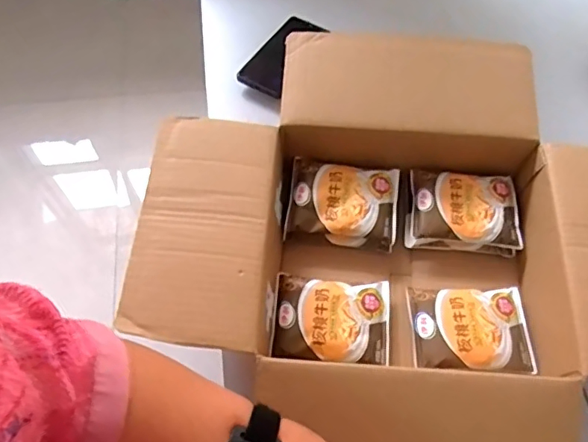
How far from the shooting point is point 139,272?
1.713 ft

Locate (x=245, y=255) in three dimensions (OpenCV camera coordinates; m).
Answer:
(-0.049, 0.035, 0.537)

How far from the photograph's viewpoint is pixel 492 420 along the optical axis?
1.616 ft

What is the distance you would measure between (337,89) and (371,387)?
0.339 m

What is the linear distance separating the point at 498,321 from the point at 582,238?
126mm

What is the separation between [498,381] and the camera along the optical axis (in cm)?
49.2

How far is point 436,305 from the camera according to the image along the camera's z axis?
0.603 meters

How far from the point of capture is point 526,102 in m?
0.617

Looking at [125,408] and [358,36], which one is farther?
[358,36]

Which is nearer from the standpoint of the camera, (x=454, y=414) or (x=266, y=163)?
(x=454, y=414)

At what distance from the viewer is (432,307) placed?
0.604 m

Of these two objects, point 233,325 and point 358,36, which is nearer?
point 233,325

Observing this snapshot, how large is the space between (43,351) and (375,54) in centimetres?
51.3

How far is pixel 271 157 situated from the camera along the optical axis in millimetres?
589

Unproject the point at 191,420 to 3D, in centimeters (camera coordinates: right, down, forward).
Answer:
(-6.5, 12.7, 33.7)

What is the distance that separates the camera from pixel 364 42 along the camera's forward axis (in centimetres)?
65.4

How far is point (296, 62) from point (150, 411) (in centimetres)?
44.9

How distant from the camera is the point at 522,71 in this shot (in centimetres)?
63.0

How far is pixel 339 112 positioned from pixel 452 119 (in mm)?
133

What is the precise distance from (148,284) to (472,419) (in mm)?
333

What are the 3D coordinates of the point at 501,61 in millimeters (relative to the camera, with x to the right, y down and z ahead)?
(249, -191, 635)

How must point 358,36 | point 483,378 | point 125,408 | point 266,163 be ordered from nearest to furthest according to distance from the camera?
point 125,408 → point 483,378 → point 266,163 → point 358,36

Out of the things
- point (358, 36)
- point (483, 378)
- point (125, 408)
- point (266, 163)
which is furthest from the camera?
point (358, 36)
